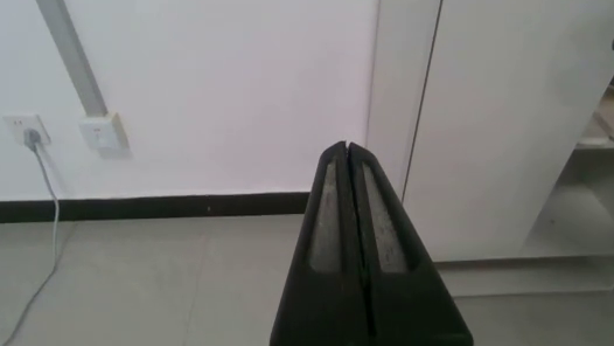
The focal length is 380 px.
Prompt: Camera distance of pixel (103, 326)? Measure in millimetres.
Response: 806 millimetres

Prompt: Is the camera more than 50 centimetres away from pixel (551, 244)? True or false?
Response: True

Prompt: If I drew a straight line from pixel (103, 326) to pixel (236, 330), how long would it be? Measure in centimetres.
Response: 28.4 centimetres

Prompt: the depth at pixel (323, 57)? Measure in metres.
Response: 0.769 metres

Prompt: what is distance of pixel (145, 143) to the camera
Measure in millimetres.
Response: 877 millimetres

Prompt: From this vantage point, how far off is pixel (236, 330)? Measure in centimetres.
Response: 79.9 centimetres

